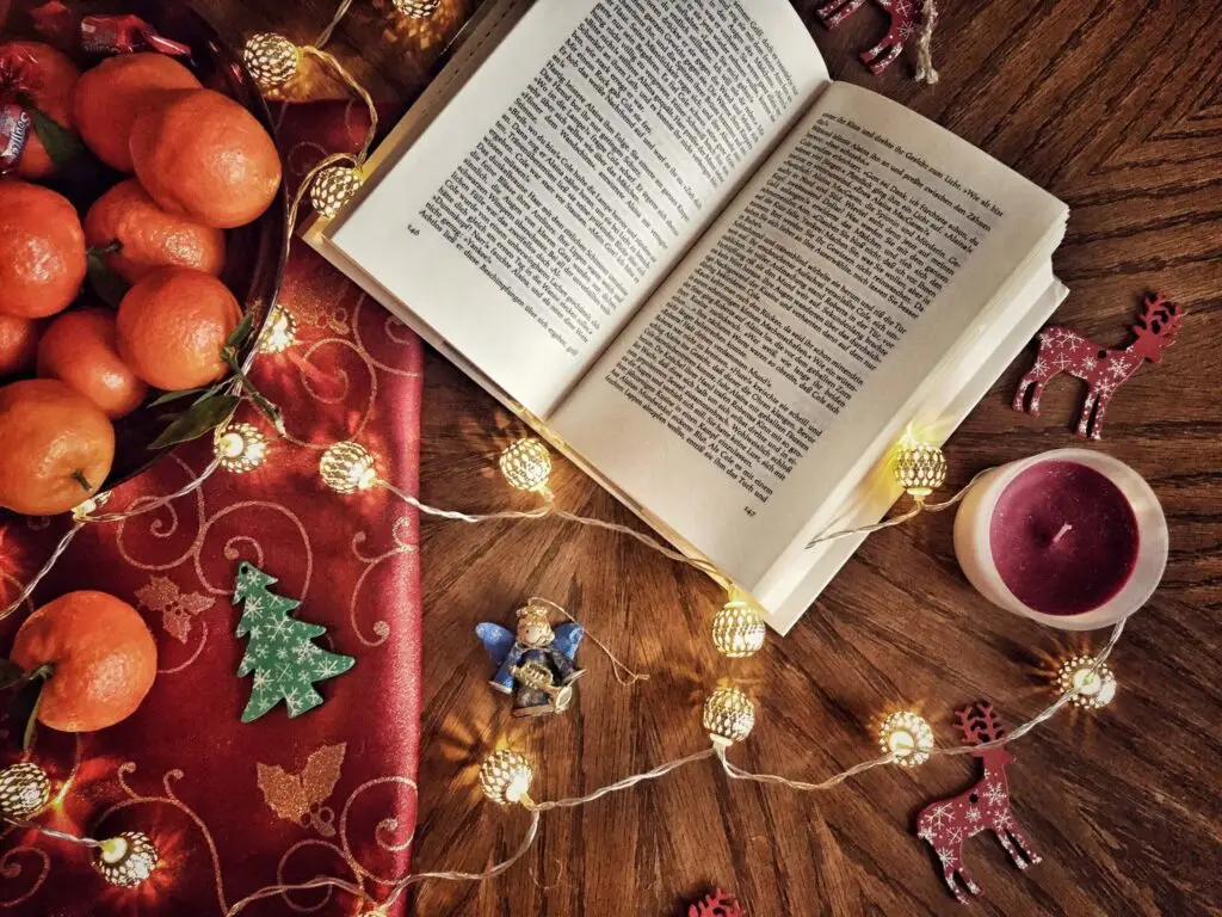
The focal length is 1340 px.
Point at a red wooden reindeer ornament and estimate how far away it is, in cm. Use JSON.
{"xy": [975, 806], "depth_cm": 54.1}
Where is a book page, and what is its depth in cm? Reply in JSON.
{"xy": [808, 325], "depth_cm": 52.6}
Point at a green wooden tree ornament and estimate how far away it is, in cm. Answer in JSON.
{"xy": [281, 648], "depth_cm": 53.8}
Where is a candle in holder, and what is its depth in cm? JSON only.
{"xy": [1062, 540], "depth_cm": 52.7}
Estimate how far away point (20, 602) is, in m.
0.527
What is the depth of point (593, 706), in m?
0.548
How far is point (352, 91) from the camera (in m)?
0.552
